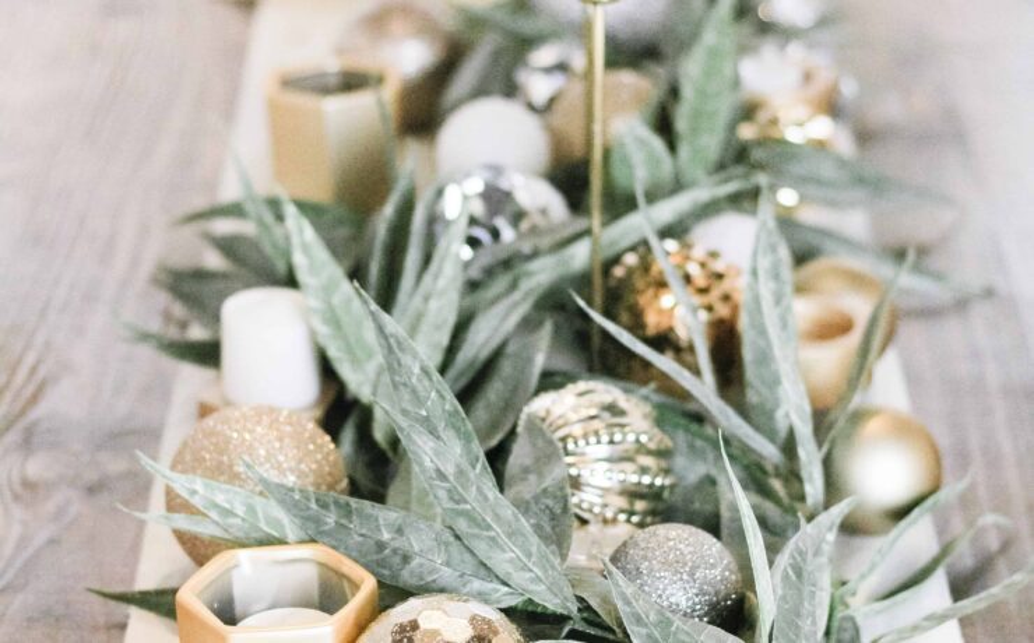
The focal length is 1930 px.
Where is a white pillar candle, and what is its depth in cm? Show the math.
Pixel: (268, 350)
Edge pixels: (255, 288), (282, 407)
Size in pixels = √((282 - 255)² + (407 - 288)²) = 122 px
True size ≈ 5.2 cm
Distance from the camera = focal length × true size / size in pixels = 1930 × 5.2 / 122 = 82.3 cm
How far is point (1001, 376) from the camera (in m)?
0.951
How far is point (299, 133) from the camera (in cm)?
103.1
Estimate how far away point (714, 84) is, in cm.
96.1
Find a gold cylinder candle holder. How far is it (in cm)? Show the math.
Pixel: (334, 133)
Edge pixels: (327, 64), (341, 203)
Size in pixels = √((341 - 327)² + (203 - 64)²) = 140 px
True size ≈ 7.4 cm
Distance from the camera = focal length × true size / size in pixels = 1930 × 7.4 / 140 = 102.0 cm
